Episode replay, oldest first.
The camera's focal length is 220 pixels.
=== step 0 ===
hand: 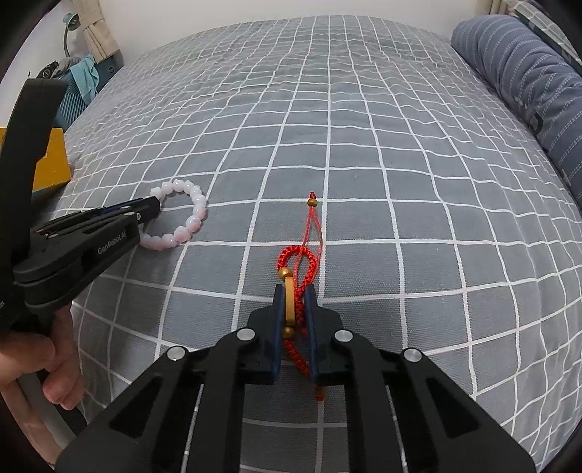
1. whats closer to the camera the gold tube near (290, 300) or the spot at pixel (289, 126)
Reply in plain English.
Between the gold tube near (290, 300) and the spot at pixel (289, 126), the one closer to the camera is the gold tube near (290, 300).
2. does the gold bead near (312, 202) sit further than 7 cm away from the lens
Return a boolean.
true
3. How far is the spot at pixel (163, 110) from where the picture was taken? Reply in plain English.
The spot at pixel (163, 110) is at a depth of 30.4 cm.
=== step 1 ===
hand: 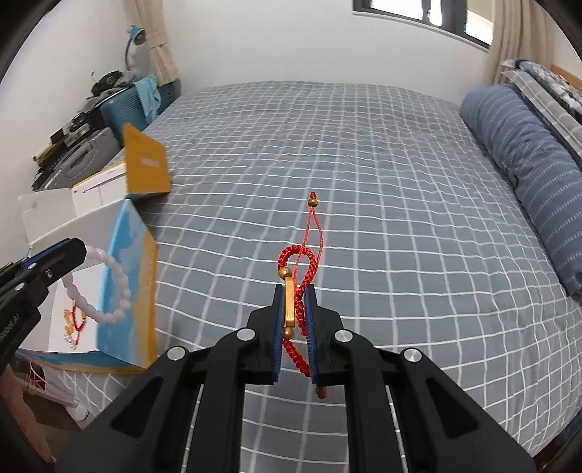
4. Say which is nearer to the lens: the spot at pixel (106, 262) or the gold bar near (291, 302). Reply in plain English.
From the camera's viewpoint, the closer of the spot at pixel (106, 262) and the gold bar near (291, 302) is the gold bar near (291, 302).
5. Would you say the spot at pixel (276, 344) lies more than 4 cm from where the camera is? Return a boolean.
true
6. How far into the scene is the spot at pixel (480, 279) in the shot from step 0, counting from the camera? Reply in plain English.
The distance from the camera to the spot at pixel (480, 279) in the shot from step 0 comes out to 11.8 cm.
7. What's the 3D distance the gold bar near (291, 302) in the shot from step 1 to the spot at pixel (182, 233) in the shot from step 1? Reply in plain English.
distance from the gold bar near (291, 302) in the shot from step 1 to the spot at pixel (182, 233) in the shot from step 1 is roughly 32.7 cm
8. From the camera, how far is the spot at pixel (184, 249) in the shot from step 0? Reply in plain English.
The distance between the lens and the spot at pixel (184, 249) in the shot from step 0 is 14.8 cm.
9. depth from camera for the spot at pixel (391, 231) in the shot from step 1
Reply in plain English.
Relative to the camera, the spot at pixel (391, 231) in the shot from step 1 sits at a depth of 35.3 cm.
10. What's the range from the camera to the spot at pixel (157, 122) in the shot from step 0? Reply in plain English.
The depth of the spot at pixel (157, 122) in the shot from step 0 is 27.7 cm.
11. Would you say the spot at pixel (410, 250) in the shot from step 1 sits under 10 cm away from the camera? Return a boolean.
false
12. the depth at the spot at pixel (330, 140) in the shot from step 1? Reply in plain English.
The spot at pixel (330, 140) in the shot from step 1 sits 58.5 cm from the camera.
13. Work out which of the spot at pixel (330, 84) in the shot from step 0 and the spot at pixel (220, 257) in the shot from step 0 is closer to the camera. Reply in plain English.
Comparing the spot at pixel (330, 84) in the shot from step 0 with the spot at pixel (220, 257) in the shot from step 0, the nearer to the camera is the spot at pixel (220, 257) in the shot from step 0.
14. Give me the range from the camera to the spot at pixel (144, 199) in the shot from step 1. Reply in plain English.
From the lens, the spot at pixel (144, 199) in the shot from step 1 is about 45.2 cm away.
